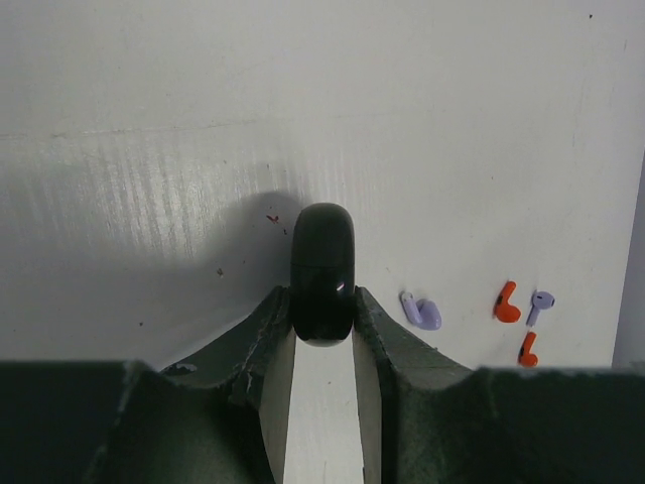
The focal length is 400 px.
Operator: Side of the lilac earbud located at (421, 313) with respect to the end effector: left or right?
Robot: right
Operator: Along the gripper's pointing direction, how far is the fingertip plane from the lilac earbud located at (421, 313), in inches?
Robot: 1.1 in
